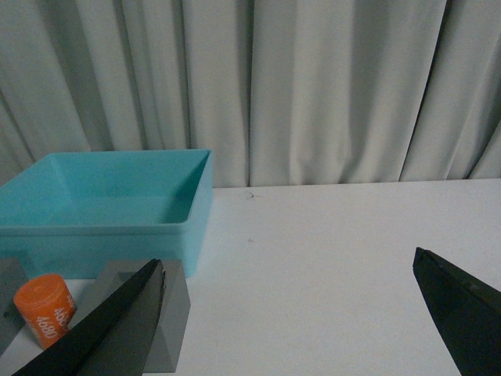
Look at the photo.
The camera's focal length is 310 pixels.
Project the fingertip-to-orange cylinder vector onto the approach axis: how long is it in inches? Format: JSON
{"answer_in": 6}
Work out how much the end effector should move sideways and vertically to point at the orange cylinder. In inches, please. Format: JSON Count right and up as positive.
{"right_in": -9, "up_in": -7}
